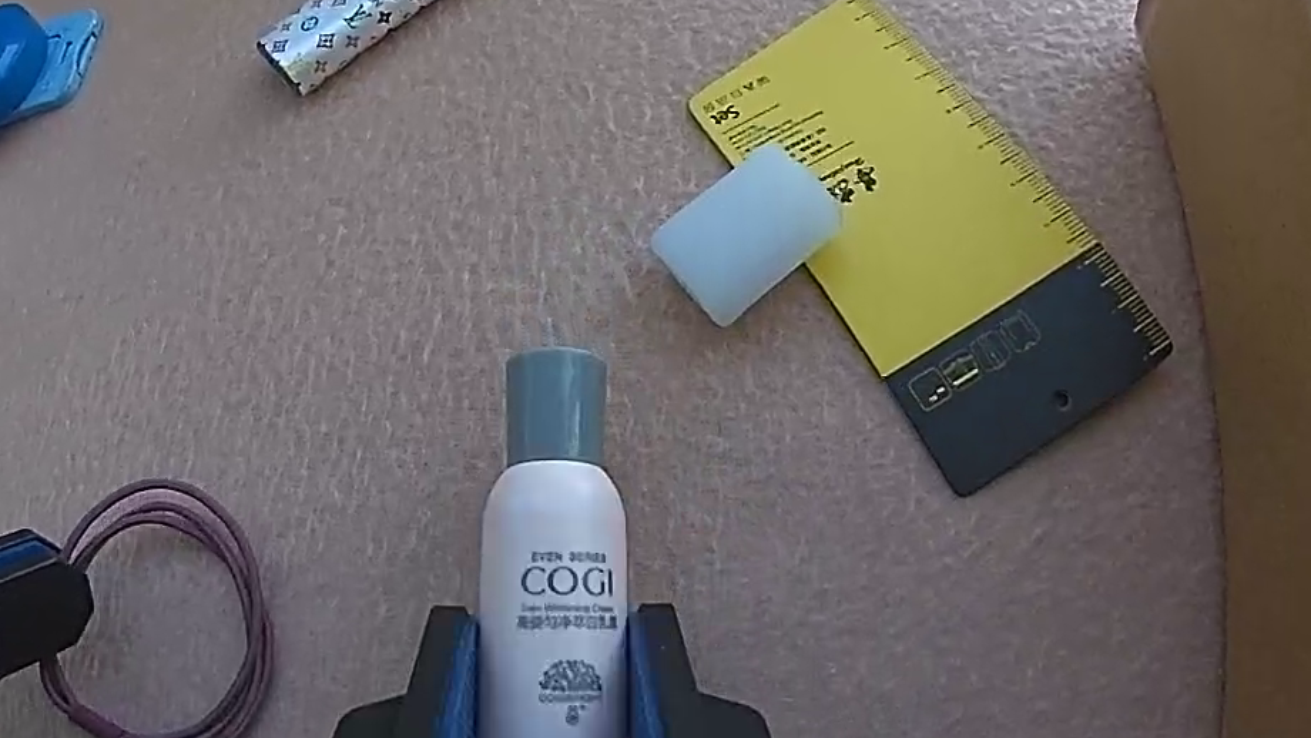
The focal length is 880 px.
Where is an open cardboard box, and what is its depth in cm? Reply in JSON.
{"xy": [1287, 302], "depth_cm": 9.2}
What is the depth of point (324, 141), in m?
0.183
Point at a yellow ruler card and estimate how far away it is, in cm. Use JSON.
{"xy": [945, 217], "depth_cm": 14.3}
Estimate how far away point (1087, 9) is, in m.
0.151
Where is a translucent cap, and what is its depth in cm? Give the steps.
Position in the image: (745, 238)
Edges: (712, 185), (787, 276)
Size in the image = √((787 − 712)² + (276 − 185)²) = 118 px
Real size ≈ 2.0 cm
Distance = focal length × real size / size in the image = 880 × 2.0 / 118 = 14.9 cm
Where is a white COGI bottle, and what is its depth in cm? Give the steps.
Position in the image: (556, 544)
Edges: (475, 605), (630, 605)
Size in the image = 630 − 475 = 155 px
Real size ≈ 2.1 cm
Distance = focal length × real size / size in the image = 880 × 2.1 / 155 = 11.9 cm
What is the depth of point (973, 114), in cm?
14.8
